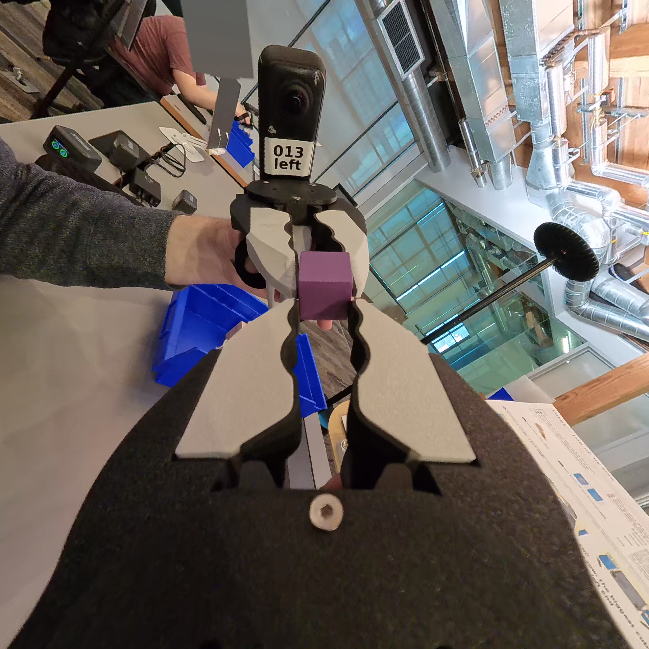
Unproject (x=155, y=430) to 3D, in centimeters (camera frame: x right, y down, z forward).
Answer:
(-4.1, 2.6, 6.7)

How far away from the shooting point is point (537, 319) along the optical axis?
4332mm

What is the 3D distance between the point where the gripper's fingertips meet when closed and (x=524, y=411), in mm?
492

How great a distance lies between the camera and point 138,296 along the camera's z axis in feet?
1.502

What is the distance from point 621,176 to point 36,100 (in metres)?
4.365

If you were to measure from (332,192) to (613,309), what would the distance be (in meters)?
3.940

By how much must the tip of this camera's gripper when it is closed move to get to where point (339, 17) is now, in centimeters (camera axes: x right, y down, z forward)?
(20.4, -416.8, 356.6)

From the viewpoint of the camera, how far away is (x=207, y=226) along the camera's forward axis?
274mm

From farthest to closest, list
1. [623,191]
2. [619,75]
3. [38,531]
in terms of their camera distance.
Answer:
[623,191] > [619,75] > [38,531]

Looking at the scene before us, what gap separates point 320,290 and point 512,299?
5358 millimetres

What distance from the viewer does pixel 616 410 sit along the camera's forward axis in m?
2.850

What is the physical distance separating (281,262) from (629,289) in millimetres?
3899

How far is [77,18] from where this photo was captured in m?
1.400

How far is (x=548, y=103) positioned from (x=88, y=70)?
3.303 m

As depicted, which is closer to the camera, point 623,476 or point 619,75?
point 619,75

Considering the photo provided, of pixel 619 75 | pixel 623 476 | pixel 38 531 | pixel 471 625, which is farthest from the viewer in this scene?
pixel 623 476

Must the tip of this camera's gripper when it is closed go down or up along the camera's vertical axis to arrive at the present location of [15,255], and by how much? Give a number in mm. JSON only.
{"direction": "up", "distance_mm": 57}

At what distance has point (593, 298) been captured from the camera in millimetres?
3064

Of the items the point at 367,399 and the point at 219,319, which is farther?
the point at 219,319

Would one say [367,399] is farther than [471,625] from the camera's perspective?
Yes

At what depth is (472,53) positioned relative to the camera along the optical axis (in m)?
2.500

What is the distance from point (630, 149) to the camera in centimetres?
257.2

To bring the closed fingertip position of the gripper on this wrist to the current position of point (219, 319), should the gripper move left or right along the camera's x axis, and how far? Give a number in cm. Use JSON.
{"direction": "left", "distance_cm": 21.9}

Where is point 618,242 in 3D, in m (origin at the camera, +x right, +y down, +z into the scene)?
(3.008, -0.840, 2.790)

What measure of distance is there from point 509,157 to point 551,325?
2.393 meters

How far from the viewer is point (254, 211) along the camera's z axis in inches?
7.38

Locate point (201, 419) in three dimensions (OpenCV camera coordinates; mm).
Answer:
(-31, 24, 69)
